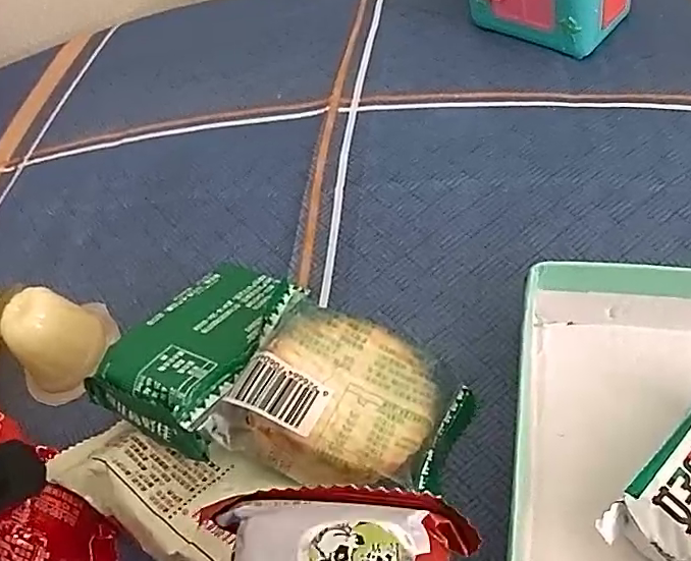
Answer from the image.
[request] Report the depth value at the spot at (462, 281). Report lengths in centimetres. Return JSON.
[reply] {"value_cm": 22.1}
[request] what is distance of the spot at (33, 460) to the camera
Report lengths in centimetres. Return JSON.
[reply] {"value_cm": 16.7}
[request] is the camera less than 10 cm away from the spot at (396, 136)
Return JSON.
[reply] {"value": false}
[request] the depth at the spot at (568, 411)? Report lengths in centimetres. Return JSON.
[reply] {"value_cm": 18.5}
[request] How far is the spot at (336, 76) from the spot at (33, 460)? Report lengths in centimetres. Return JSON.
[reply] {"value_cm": 22.9}
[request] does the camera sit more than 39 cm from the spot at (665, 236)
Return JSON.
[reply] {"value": false}
